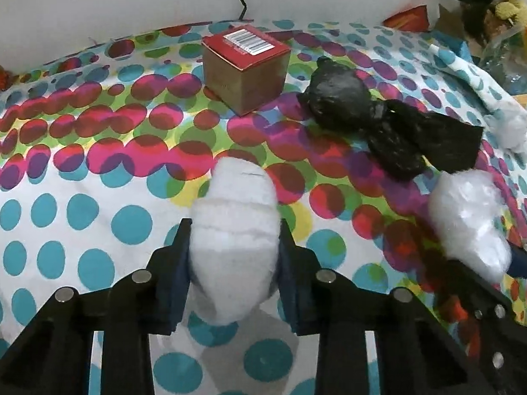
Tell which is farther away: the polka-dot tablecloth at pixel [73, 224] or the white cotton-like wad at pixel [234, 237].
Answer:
polka-dot tablecloth
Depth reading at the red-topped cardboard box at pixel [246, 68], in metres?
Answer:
0.152
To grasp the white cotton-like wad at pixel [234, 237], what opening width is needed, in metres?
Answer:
0.036
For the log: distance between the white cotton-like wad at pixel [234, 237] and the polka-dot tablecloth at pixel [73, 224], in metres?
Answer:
0.107
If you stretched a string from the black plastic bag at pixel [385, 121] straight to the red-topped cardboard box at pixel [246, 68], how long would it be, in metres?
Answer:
0.095
